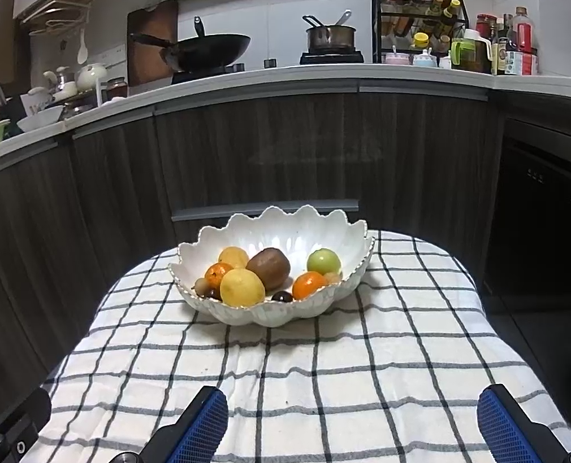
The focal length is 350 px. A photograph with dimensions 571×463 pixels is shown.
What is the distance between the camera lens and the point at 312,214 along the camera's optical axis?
59.6cm

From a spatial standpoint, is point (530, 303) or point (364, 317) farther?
point (530, 303)

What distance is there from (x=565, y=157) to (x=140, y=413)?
2.616ft

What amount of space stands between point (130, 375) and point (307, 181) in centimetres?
74.5

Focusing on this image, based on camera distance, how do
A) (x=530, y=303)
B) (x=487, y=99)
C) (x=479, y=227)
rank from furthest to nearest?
(x=479, y=227) → (x=487, y=99) → (x=530, y=303)

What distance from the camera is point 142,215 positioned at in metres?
1.110

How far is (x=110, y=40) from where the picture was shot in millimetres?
1389

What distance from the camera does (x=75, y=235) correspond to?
110.2cm

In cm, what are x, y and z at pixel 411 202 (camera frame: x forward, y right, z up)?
(96.7, 36.0, 9.2)

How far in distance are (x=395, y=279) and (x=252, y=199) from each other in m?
0.630

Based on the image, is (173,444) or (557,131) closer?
(173,444)

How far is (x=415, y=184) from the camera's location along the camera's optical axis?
94.5cm

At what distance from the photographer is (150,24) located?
1.351 metres

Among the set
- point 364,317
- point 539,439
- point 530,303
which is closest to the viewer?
point 539,439

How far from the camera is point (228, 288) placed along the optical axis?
1.391ft

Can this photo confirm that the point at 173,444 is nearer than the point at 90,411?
Yes

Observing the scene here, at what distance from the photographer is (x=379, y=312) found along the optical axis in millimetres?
420

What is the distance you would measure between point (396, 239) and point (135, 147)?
0.841m

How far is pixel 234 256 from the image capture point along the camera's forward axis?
526 mm

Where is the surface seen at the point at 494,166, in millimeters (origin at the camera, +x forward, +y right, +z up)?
(862, 582, 211)

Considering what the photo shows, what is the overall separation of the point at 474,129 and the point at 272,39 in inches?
37.13

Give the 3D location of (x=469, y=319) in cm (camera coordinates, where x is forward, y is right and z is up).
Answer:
(38.3, 22.9, -10.6)

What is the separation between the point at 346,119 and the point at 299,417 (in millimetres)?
796
